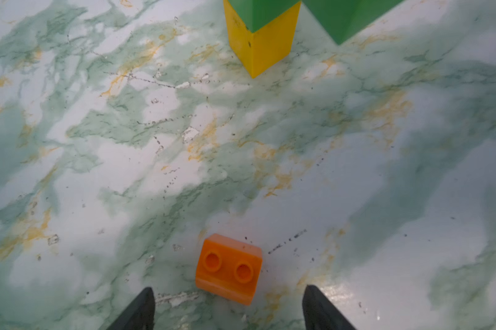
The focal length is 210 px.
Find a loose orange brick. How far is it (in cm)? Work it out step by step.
Pixel: (228, 269)
Opposite edges: (199, 259), (258, 278)
Size in the image = √((258 - 199)² + (278 - 259)²) = 62 px
Actual size ≈ 3.3 cm
Depth = focal length · actual size / size in the image = 210 · 3.3 / 62 = 11.2 cm
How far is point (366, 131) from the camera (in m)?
0.137
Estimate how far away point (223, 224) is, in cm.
13.9
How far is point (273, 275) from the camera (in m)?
0.132
